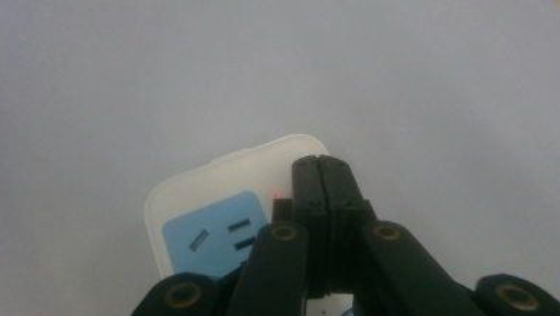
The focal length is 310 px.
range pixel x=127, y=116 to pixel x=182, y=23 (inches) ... 2.3
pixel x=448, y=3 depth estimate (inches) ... 7.3
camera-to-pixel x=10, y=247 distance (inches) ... 5.3
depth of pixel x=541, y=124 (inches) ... 6.5
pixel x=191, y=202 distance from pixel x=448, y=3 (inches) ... 7.4
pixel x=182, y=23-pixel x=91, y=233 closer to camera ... pixel x=91, y=233
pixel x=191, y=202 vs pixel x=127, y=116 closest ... pixel x=191, y=202
